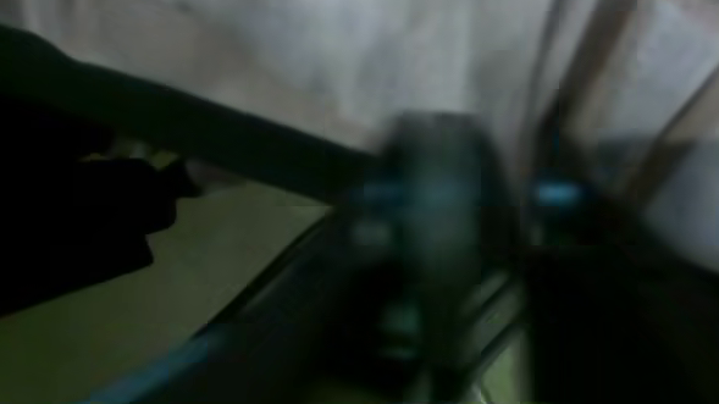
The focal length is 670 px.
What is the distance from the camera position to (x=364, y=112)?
0.459 ft

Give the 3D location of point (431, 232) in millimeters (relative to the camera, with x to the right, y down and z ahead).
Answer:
(10, 4, 90)

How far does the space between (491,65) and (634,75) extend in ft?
0.075

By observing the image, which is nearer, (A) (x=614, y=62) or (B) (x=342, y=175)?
(A) (x=614, y=62)

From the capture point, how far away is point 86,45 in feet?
0.610

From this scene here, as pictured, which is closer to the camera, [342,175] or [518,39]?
[518,39]

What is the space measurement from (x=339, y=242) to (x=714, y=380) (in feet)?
0.160

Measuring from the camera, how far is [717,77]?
0.100 meters

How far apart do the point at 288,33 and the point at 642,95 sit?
2.88 inches

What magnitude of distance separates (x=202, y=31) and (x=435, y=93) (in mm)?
63

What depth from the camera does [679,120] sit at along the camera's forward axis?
104 mm

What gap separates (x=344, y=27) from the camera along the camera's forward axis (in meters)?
0.134

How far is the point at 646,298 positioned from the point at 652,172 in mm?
40

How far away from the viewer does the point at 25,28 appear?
0.649 feet

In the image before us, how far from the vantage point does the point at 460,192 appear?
0.090m

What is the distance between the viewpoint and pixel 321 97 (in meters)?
0.146

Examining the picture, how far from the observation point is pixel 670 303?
71 millimetres

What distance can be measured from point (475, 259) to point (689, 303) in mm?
29

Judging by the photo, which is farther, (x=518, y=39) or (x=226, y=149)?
(x=226, y=149)

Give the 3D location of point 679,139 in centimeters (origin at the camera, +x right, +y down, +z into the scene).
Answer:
(5.3, -1.1, 10.5)

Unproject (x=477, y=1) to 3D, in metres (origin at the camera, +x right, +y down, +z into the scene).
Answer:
(0.020, -0.033, 0.110)
